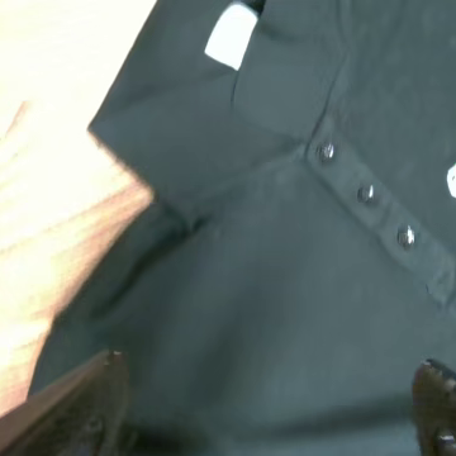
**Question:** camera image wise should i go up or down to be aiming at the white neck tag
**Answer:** Up, as the camera sees it.

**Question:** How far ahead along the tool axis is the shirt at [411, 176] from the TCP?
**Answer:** I'd say 18.8 cm.

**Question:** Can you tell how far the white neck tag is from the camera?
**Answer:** I'd say 24.8 cm.

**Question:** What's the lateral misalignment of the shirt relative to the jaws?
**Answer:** About 9.1 cm right.

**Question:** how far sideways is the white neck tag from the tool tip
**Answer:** Just about 2.6 cm left.

